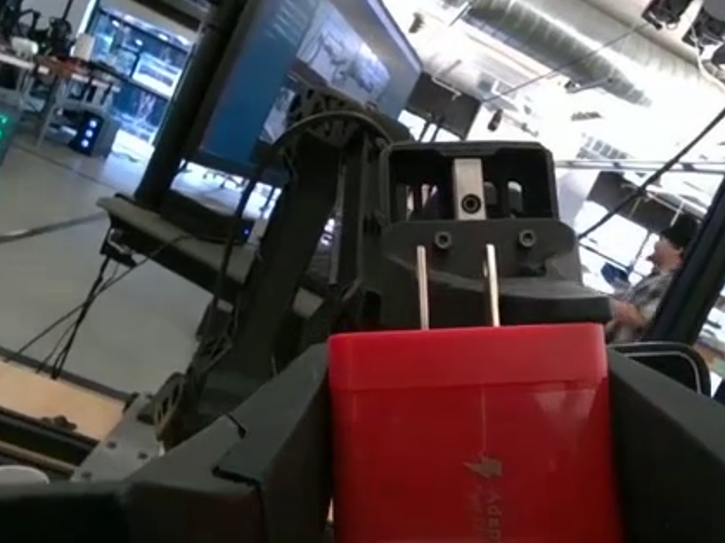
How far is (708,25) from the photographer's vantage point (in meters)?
3.257

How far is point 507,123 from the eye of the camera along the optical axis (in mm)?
5176

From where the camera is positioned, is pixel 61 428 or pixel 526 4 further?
pixel 526 4

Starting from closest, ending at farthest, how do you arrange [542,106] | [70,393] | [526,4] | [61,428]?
[61,428], [70,393], [526,4], [542,106]

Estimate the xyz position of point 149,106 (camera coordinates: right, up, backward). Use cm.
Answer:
(-192.5, 150.8, -526.7)

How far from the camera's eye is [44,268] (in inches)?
120.92

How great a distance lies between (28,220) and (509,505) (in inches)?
163.01

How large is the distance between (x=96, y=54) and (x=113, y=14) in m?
0.384

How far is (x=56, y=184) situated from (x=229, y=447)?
523.8 centimetres

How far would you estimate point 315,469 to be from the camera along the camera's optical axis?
8.4 cm

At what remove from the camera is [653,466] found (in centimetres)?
7.6

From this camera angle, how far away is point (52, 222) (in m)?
3.808

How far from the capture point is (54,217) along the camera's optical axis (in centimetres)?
394.1

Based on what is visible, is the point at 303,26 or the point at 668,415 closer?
the point at 668,415

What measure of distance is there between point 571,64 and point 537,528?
4.821 m

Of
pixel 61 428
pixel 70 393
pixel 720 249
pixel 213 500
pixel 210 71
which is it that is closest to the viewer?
pixel 213 500

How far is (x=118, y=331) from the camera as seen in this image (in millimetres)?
2741

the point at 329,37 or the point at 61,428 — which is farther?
the point at 329,37

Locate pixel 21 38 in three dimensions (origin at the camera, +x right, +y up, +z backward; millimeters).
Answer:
(-2611, 1794, -4512)

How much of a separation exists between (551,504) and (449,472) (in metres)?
0.016

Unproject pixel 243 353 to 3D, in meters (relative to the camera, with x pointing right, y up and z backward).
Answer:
(-0.097, -0.067, -0.470)

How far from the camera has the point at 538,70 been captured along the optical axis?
488.5cm

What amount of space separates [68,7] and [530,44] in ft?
12.538
